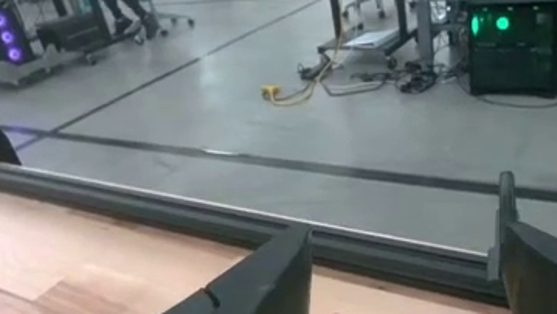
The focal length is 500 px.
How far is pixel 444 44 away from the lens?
301.3 cm

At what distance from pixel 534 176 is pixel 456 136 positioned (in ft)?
1.550

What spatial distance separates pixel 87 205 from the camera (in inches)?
19.16

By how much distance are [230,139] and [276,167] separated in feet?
1.456

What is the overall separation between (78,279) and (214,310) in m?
0.362

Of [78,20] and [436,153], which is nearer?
[436,153]

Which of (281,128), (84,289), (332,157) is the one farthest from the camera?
(281,128)

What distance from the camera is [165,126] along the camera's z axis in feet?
9.728

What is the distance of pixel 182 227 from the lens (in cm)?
42.1

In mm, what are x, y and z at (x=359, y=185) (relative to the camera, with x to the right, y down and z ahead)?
(330, 116, 2012)

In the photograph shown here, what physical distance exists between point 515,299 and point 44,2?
4560 millimetres

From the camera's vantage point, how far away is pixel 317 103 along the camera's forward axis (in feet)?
9.394

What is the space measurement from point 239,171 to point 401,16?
1.656 m

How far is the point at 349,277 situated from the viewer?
0.327 metres

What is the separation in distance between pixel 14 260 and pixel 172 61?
3.820 m

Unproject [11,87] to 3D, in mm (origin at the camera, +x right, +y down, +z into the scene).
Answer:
(-2023, -534, 4227)

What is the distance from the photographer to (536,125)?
216.7 centimetres

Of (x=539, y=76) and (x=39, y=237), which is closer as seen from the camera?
(x=39, y=237)

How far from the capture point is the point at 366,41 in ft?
10.724

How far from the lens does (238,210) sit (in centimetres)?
40.7

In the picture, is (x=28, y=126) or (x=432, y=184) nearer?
(x=432, y=184)

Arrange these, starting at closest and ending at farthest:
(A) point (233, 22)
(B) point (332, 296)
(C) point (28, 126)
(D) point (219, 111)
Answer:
(B) point (332, 296), (D) point (219, 111), (C) point (28, 126), (A) point (233, 22)

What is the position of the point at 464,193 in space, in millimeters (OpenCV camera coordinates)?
(701, 138, 1815)
